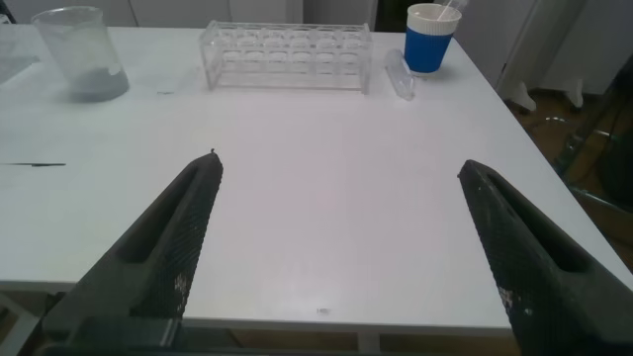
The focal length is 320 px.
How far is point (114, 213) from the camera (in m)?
0.31
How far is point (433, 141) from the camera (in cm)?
39.5
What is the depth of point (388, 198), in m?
0.33
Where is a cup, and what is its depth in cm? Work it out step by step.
Location: (429, 30)
Opposite edges: (405, 37), (449, 41)
Apparent size = √((449 - 405)² + (41 - 37)²) = 44 px
True size ≈ 6.3 cm
Distance = focal length × true size / apparent size = 320 × 6.3 / 44 = 45.8 cm
